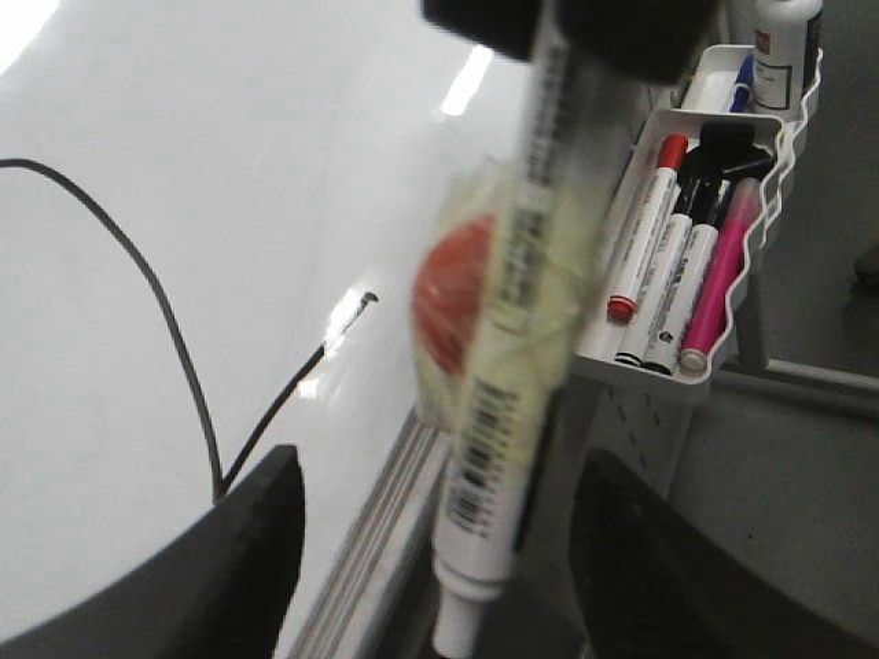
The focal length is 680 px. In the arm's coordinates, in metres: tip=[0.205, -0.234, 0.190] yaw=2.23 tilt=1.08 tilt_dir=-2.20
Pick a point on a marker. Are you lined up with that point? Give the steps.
Marker: at (657, 202)
Spot straight below the gripper: (437, 494)
Gap right in the picture ~ 0.040 m
Gap up in the picture ~ 0.271 m
Picture right, in the arm's axes = (cos(yaw), sin(yaw)) = (cos(2.23), sin(2.23)) = (-0.612, 0.790)
Picture up, in the arm's axes = (-sin(yaw), cos(yaw)) = (-0.790, -0.612)
Move = gap right * picture right + gap up * picture up = 0.040 * (-0.612, 0.790) + 0.271 * (-0.790, -0.612) = (-0.239, -0.134) m
Target = tip + move = (0.205, -0.234) + (-0.239, -0.134) = (-0.034, -0.368) m
Distance to move = sqrt((-0.239)**2 + (-0.134)**2) = 0.274 m
Lined up (within 0.02 m)? 0.274 >= 0.02, so no
